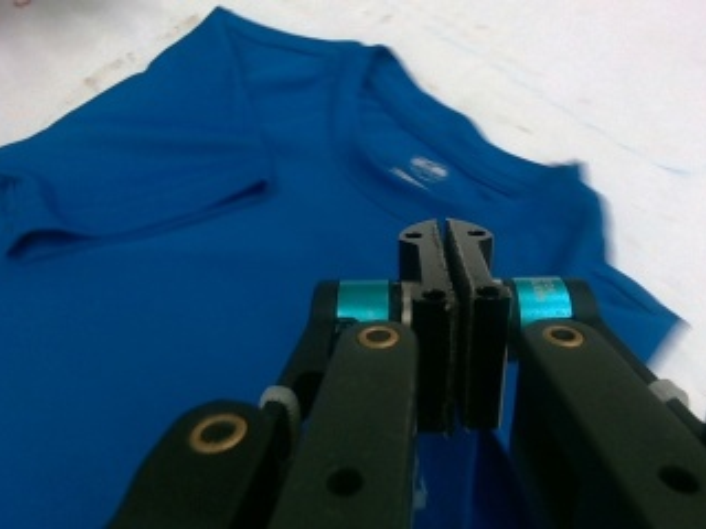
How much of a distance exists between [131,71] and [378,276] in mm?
190

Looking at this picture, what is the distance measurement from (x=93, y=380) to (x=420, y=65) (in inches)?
8.52

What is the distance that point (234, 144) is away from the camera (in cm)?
23.9

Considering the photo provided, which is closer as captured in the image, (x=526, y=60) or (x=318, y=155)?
(x=318, y=155)

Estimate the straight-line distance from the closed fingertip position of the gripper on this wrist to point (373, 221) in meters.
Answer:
0.105

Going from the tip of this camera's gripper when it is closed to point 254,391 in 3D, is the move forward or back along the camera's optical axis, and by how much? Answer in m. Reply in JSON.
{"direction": "forward", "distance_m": 0.072}

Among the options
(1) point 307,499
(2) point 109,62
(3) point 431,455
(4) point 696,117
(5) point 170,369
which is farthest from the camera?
(2) point 109,62

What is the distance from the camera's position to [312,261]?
20.8cm

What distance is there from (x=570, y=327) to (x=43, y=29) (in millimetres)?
347

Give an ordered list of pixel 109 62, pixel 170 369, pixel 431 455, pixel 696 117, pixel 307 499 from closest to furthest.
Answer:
pixel 307 499, pixel 431 455, pixel 170 369, pixel 696 117, pixel 109 62

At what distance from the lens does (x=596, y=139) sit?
227mm

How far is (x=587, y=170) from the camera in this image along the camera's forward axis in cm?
21.9

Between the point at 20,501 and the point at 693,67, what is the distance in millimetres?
360

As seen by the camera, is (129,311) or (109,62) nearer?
(129,311)

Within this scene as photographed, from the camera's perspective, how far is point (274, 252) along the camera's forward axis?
0.211 metres

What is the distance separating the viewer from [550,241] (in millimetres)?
196

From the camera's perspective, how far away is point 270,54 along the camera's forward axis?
269 millimetres

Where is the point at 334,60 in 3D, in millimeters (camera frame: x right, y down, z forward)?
(-9, -109, 258)

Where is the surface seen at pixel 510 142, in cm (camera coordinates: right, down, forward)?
(7.8, -6.1, 23.1)

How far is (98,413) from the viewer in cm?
18.6

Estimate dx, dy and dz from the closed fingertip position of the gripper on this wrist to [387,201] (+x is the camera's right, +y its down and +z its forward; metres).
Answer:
(-0.002, -0.034, 0.103)

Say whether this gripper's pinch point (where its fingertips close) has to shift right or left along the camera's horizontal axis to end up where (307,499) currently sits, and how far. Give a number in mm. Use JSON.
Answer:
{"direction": "left", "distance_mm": 22}

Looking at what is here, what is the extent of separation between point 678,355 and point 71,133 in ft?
0.970

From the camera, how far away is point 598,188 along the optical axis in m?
0.215

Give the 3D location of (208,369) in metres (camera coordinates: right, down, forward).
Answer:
(-0.055, 0.040, 0.190)

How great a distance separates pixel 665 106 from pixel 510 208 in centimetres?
10.9

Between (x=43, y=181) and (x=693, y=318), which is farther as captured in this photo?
(x=43, y=181)
